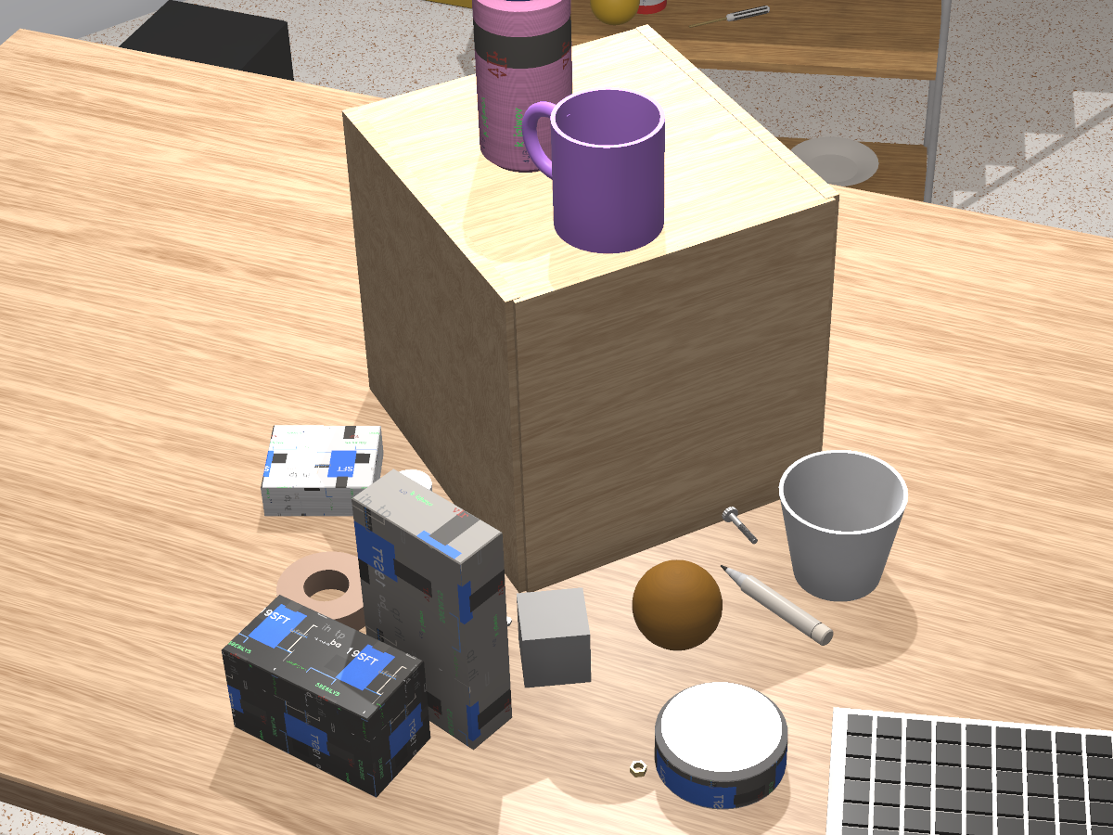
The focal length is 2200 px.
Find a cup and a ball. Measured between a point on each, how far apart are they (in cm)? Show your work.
Cup: pixel (841, 507), depth ≈ 156.6 cm
Ball: pixel (677, 605), depth ≈ 146.4 cm
Offset across the image ≈ 13.7 cm
Depth offset = 156.6 - 146.4 = 10.2 cm
Distance = √(offset across the image² + depth offset²) = √(13.7² + 10.2²) = 17.1 cm
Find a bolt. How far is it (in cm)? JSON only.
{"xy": [733, 517], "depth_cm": 159.6}
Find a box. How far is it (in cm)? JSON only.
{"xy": [319, 468], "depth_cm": 161.7}
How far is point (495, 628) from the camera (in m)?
1.40
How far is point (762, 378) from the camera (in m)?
1.54
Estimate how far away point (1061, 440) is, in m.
1.67
